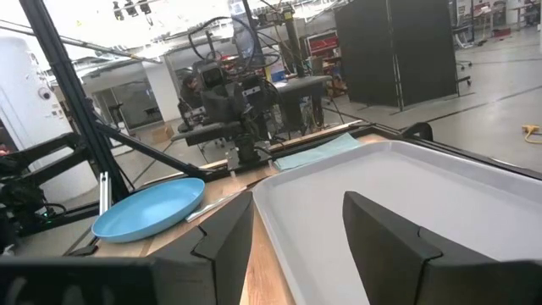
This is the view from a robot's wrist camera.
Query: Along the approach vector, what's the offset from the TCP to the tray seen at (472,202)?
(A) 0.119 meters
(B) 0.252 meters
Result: B
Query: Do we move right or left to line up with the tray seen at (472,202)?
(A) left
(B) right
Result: B
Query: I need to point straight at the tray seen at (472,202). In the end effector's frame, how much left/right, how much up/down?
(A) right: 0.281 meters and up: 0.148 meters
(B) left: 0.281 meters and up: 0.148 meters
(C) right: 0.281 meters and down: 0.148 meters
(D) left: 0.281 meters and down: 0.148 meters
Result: C
